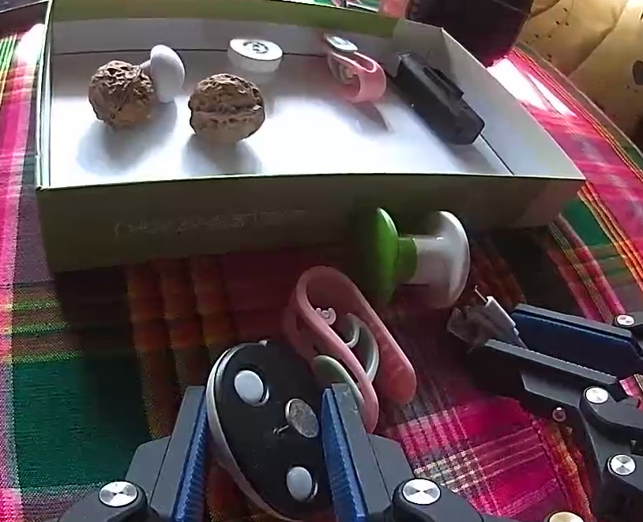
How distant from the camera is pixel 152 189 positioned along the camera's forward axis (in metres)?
0.12

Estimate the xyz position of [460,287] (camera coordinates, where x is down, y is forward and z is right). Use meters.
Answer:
(0.008, 0.157, 0.046)

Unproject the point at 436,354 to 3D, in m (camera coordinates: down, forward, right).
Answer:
(0.032, 0.164, 0.040)

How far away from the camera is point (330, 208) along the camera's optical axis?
0.16 metres

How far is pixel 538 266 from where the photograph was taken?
0.22 meters

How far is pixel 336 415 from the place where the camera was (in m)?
0.10

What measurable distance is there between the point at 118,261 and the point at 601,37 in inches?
33.34

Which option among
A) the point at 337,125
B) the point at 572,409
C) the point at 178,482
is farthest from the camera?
the point at 337,125

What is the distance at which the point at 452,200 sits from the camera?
182 millimetres

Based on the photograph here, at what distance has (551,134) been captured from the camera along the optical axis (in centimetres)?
33.8

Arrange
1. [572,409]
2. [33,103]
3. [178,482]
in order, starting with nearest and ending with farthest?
[178,482] < [572,409] < [33,103]

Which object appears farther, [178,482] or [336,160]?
[336,160]

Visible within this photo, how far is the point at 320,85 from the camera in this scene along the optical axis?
0.25 m

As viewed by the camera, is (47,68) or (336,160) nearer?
(47,68)

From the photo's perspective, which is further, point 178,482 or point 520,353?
point 520,353

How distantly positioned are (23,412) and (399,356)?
0.348ft

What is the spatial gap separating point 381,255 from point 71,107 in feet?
0.48

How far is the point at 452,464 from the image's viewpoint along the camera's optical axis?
0.455 feet

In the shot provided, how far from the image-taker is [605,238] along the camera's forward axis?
264 millimetres

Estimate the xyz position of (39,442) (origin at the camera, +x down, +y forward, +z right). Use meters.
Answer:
(0.047, 0.103, -0.071)

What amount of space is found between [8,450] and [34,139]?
12.7 centimetres

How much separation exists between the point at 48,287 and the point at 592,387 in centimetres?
16.8

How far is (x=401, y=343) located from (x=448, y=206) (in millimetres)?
59
